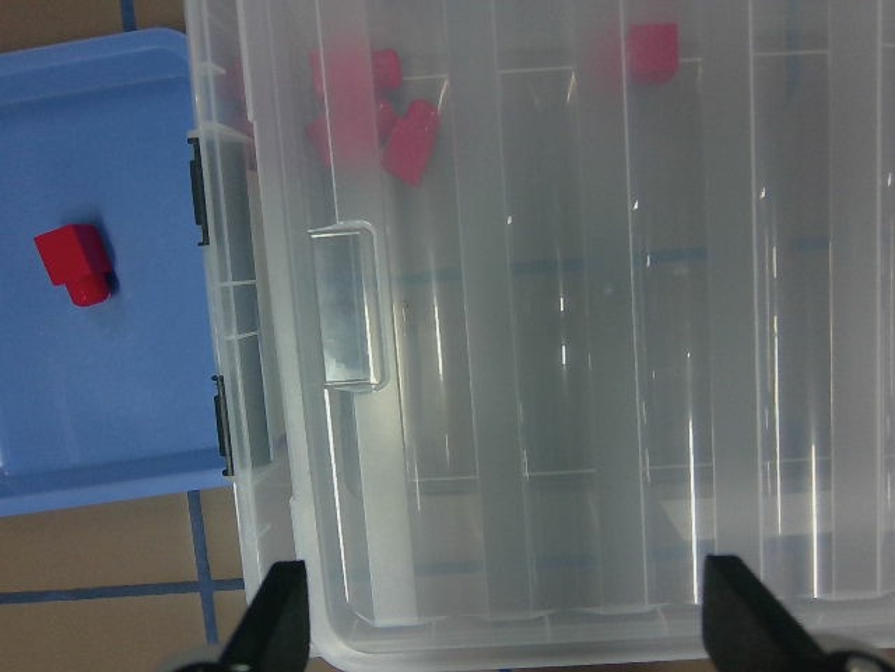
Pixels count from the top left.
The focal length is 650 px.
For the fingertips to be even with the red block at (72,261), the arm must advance 31.4 centimeters.
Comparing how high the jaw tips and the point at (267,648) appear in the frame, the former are higher.
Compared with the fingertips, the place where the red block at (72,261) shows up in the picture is higher.
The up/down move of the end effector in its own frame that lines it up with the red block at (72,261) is 7.8 centimeters up.
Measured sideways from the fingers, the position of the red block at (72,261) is 28.8 centimeters to the left.
